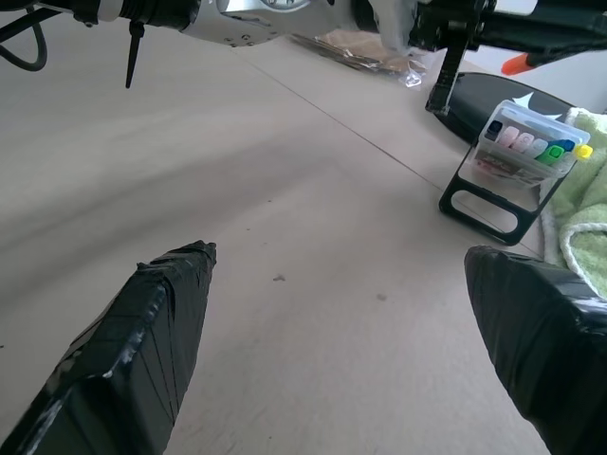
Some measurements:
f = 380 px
How far do you reckon the spot at <102, 194> is from the spot at <348, 199> (metres)? Leave out the unit.
Answer: 0.204
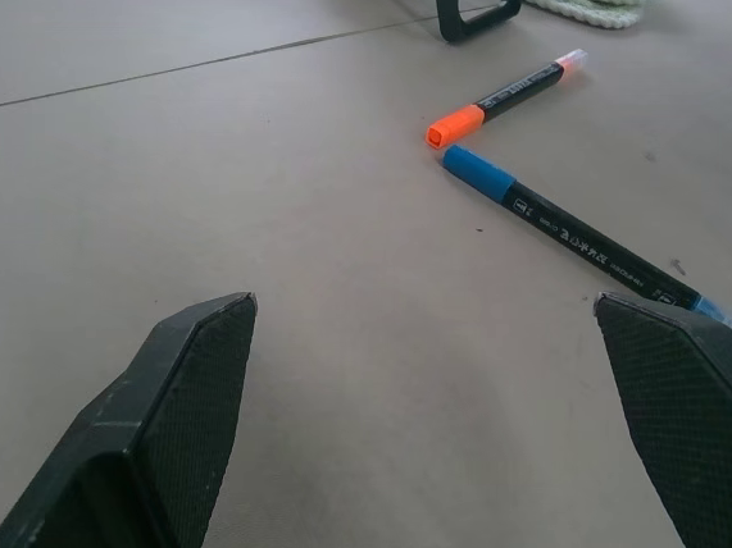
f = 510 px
How far do you reckon the spot at <195, 281> is from the spot at <244, 192> (metres)? Leave out the unit.
Answer: 0.046
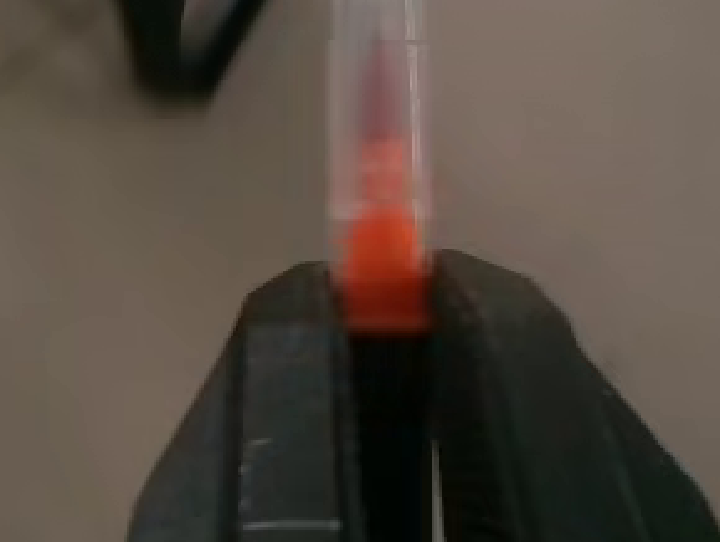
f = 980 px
How far do you reckon the spot at <291, 406> is from the spot at <353, 334> (metres)? Leave out the unit.
Answer: 0.020
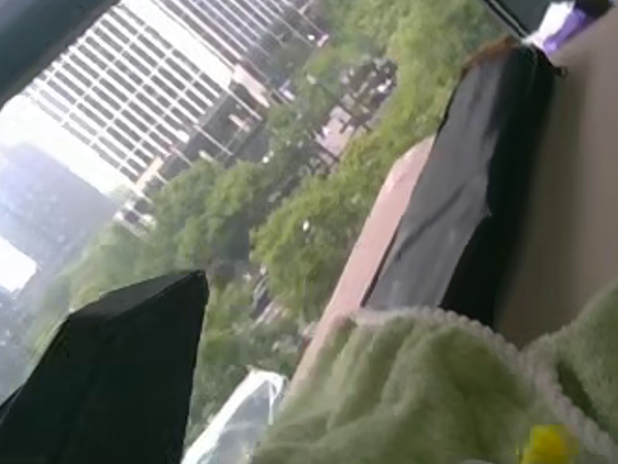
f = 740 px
How far do you reckon the spot at <495, 212> is from the spot at <527, 261> (metres)? Leave out the unit.
Answer: 0.049
